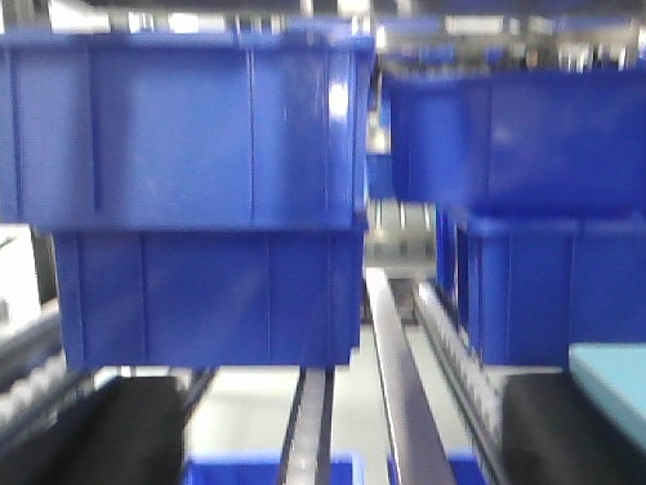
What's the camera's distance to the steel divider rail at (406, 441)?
Measured from the camera, the steel divider rail at (406, 441) is 57.6 centimeters away.

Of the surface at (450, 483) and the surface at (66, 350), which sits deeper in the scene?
When the surface at (450, 483) and the surface at (66, 350) are compared by camera distance, the farther is the surface at (66, 350).

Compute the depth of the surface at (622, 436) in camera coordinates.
The surface at (622, 436) lies at roughly 10.5 centimeters from the camera.

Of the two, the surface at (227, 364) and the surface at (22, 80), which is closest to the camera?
Between the surface at (227, 364) and the surface at (22, 80), the one that comes first in depth is the surface at (22, 80).

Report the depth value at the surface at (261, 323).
The distance from the camera to the surface at (261, 323) is 66.5 centimeters.

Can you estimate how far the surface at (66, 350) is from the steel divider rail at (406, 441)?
The vector from the steel divider rail at (406, 441) to the surface at (66, 350) has a length of 36.5 centimeters.

